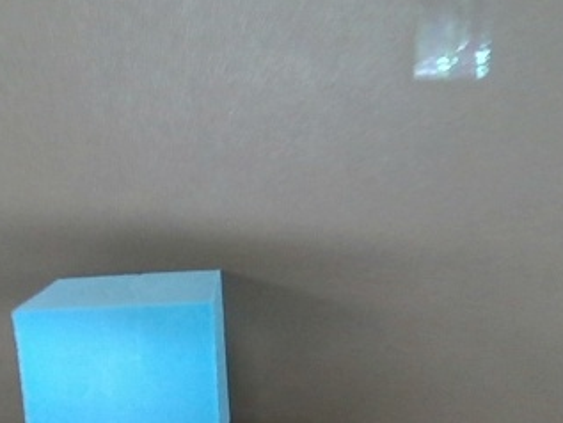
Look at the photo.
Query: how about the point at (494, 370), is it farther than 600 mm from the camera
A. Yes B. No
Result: B. No
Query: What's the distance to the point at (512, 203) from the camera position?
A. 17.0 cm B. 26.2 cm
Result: B. 26.2 cm
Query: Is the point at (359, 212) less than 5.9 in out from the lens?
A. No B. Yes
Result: A. No
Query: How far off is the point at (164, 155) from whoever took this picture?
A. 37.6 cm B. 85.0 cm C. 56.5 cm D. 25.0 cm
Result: D. 25.0 cm
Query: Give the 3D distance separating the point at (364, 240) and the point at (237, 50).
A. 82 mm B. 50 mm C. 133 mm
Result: A. 82 mm
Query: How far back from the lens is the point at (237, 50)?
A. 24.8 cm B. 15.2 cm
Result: A. 24.8 cm
